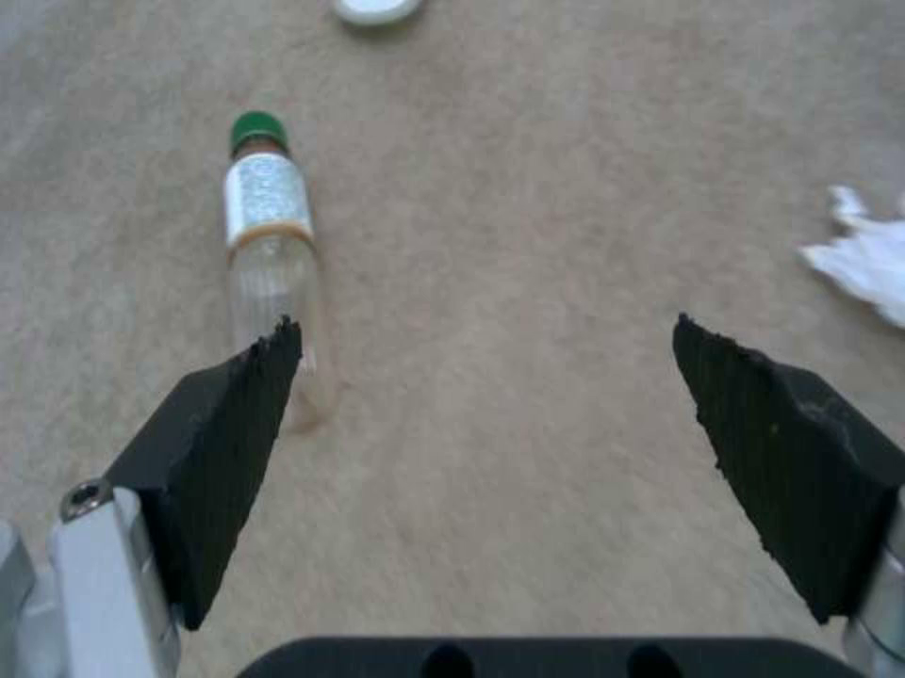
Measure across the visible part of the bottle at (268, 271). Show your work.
Actual size ~ 5.2 cm
Edge pixels: (229, 277), (317, 265)
Apparent size = sqrt((317 - 229)**2 + (277 - 265)**2) = 89 px
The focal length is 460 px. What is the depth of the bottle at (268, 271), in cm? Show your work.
Distance = focal length * actual size / apparent size = 460 * 5.2 / 89 = 26.9 cm
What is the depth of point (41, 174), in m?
0.38
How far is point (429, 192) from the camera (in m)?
0.34
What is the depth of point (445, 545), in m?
0.25
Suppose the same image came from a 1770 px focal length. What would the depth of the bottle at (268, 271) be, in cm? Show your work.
Distance = focal length * actual size / apparent size = 1770 * 5.2 / 89 = 103.4 cm
